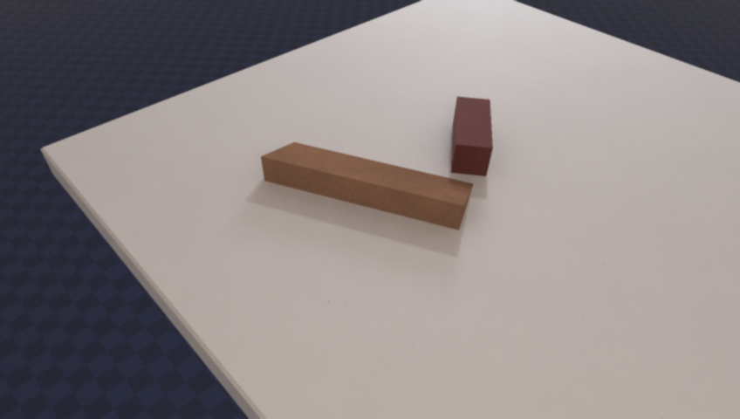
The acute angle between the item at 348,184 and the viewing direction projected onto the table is 72°.
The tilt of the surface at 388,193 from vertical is 1°.
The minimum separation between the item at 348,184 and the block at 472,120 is 7mm.
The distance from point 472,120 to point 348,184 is 116mm.
